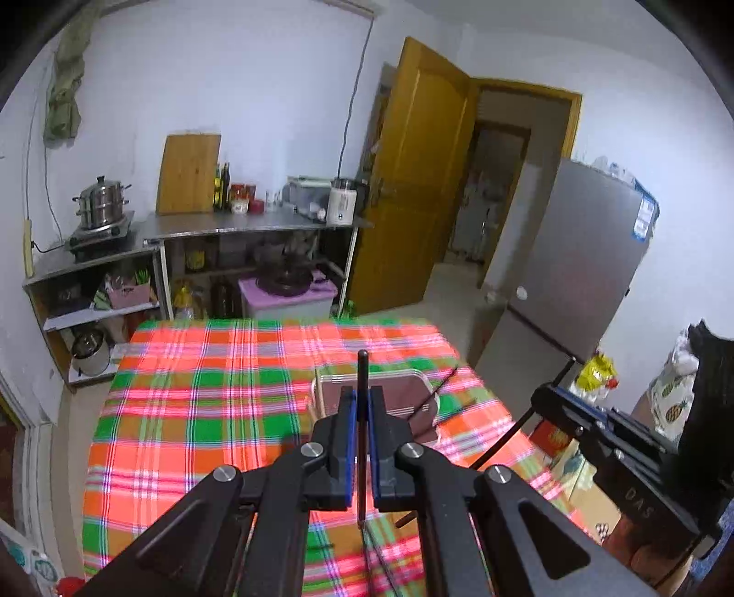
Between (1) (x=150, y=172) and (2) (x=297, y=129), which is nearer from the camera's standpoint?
(1) (x=150, y=172)

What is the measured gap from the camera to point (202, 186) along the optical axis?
119.8 cm

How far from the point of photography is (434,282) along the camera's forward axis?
9.606 feet

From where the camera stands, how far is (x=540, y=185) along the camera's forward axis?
2.237 m

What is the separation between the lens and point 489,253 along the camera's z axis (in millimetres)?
3020

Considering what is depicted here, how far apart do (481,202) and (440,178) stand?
2205 mm

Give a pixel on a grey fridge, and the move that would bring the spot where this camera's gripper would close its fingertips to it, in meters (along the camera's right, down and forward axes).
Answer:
[583,256], offset (0.908, -0.300, 0.753)

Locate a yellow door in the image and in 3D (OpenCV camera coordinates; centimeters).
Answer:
(413, 183), at (32.2, -89.9, 167.1)

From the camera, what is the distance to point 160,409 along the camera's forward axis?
353mm

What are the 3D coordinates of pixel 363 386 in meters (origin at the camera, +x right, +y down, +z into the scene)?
(0.000, 0.027, 0.117)

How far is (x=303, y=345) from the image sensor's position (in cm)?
59.0

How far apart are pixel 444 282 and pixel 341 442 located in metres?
3.103

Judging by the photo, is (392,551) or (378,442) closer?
(378,442)

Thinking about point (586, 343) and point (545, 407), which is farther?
point (586, 343)

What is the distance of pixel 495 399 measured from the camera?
0.540 meters

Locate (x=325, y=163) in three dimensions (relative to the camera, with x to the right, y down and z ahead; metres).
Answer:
(-0.245, -1.019, 1.609)

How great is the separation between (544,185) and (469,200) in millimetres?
1329

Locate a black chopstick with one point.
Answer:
[362, 372]

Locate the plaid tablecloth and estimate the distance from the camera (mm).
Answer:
(206, 404), 390 mm

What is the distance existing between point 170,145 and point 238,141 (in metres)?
0.391

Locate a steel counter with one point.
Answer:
[257, 223]

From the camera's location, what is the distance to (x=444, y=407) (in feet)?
1.652
